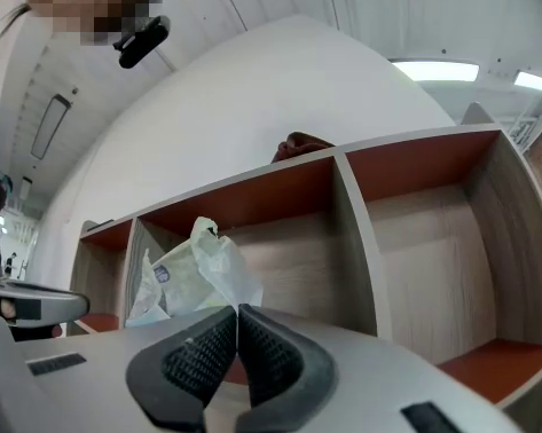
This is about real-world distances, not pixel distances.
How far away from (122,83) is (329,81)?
1.85 m

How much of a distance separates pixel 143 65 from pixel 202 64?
720 mm

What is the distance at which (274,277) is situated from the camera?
283mm

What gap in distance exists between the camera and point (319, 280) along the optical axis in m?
0.26

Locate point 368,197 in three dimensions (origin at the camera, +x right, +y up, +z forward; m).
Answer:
(0.155, 0.030, 0.266)

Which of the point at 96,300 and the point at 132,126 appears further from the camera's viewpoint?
the point at 132,126

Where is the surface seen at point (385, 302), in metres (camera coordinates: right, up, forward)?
(0.089, -0.064, 0.117)

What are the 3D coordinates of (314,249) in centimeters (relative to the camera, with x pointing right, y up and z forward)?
(7.2, -5.3, 28.3)

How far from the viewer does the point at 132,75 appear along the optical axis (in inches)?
39.09

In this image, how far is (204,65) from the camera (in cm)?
84.4

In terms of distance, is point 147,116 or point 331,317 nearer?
point 331,317

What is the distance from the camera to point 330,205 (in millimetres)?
285

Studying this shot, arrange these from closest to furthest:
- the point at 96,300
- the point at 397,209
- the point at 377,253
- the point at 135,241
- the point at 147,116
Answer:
1. the point at 377,253
2. the point at 135,241
3. the point at 397,209
4. the point at 96,300
5. the point at 147,116

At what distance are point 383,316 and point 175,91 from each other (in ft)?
4.13

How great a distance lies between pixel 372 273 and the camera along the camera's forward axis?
0.422 ft

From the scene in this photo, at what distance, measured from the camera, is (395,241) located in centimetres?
24.9

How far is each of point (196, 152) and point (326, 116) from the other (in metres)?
0.37

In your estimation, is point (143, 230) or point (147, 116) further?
point (147, 116)

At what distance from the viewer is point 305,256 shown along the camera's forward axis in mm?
284

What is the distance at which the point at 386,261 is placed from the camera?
242 millimetres

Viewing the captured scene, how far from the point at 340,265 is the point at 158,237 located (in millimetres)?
320

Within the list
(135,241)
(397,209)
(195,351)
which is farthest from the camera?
(397,209)

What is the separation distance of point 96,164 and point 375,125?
1.64 m
